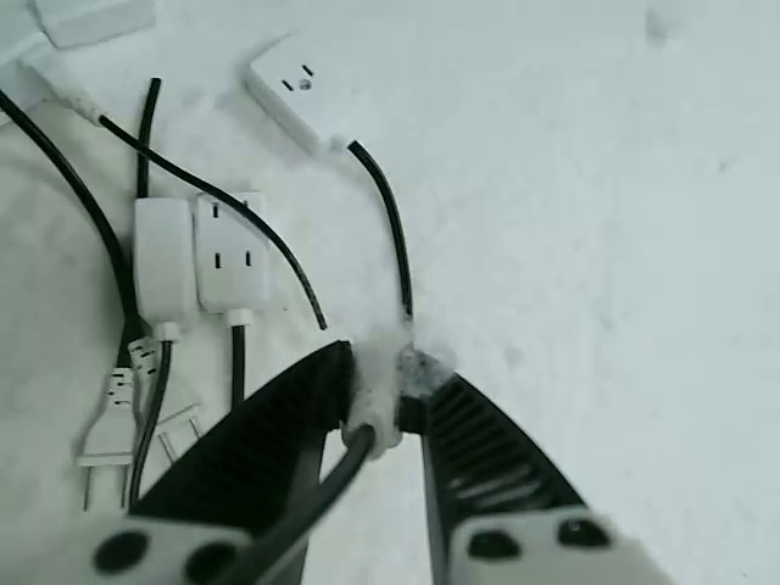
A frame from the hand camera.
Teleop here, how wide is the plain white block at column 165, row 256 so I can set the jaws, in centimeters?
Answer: 2.2 cm.
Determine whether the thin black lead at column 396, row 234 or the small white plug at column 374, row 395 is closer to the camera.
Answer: The small white plug.
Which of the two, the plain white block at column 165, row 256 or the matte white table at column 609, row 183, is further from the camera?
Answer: The matte white table.
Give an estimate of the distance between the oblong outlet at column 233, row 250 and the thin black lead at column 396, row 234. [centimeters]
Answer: 7.5 cm.
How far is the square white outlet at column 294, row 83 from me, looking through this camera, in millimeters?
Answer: 250 mm.
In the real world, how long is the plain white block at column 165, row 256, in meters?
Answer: 0.051 m.
